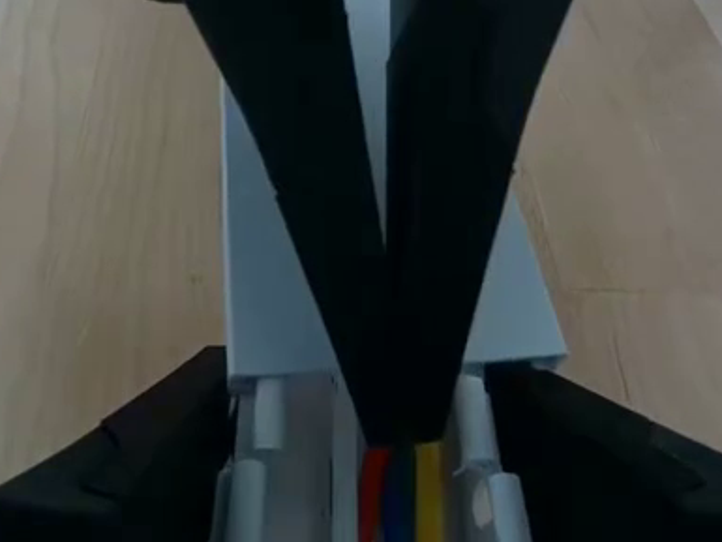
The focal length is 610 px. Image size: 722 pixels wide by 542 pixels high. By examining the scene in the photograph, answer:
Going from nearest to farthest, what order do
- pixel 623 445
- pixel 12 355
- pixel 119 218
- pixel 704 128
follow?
pixel 623 445, pixel 12 355, pixel 119 218, pixel 704 128

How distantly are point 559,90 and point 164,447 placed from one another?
0.183 meters

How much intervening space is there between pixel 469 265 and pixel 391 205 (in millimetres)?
13

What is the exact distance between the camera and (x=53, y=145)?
16.5 cm

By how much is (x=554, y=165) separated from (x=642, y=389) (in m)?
0.070

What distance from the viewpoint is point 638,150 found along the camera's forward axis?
0.196m

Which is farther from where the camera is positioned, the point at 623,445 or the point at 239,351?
the point at 239,351

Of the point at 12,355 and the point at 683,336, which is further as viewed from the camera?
the point at 683,336

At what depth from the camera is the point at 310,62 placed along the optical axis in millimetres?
59

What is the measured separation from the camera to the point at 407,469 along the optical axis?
0.330 ft

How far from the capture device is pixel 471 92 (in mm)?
63

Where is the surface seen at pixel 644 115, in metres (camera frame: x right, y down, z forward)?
(0.092, -0.051, 0.206)

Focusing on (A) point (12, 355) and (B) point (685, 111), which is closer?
(A) point (12, 355)

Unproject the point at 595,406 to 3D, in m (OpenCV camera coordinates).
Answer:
(0.031, 0.018, 0.083)

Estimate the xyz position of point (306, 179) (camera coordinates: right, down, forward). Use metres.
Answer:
(-0.006, -0.010, 0.065)

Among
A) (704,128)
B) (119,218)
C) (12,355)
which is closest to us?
(12,355)

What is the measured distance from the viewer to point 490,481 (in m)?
0.086

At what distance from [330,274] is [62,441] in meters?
0.088

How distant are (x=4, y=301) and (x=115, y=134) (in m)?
0.058

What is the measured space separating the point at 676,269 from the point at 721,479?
12.1 centimetres

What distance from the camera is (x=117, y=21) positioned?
0.196 meters

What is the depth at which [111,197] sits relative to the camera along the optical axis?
15.8 cm

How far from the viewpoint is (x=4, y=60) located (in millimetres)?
180
